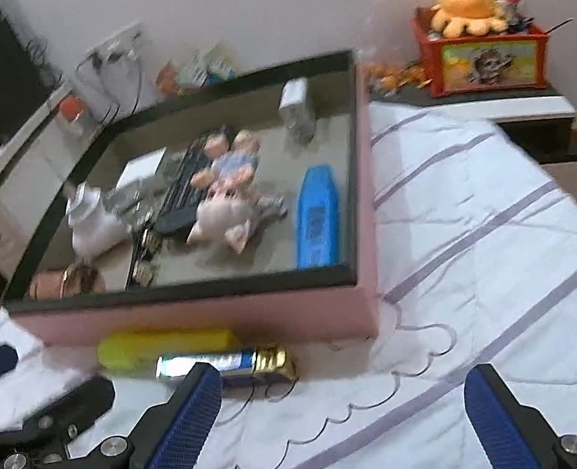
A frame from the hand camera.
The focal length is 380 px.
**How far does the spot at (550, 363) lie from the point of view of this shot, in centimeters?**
14.0

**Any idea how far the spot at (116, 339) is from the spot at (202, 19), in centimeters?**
105.3

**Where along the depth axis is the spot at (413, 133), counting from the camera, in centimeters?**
28.3

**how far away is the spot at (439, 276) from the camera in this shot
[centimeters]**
19.4

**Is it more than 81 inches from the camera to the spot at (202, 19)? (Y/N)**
N

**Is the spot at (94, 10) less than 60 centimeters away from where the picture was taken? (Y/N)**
N

